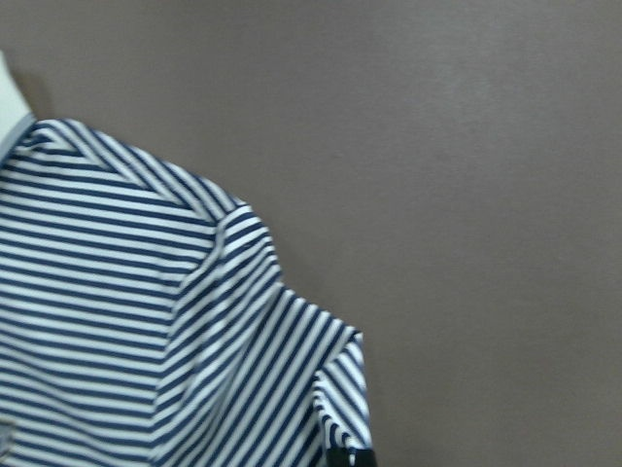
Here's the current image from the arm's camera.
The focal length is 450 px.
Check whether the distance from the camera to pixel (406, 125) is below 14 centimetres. No.
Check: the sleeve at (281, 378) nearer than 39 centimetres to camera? Yes.
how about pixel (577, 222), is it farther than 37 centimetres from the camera No.
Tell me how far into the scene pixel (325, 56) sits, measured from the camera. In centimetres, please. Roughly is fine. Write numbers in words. Twenty-two centimetres.
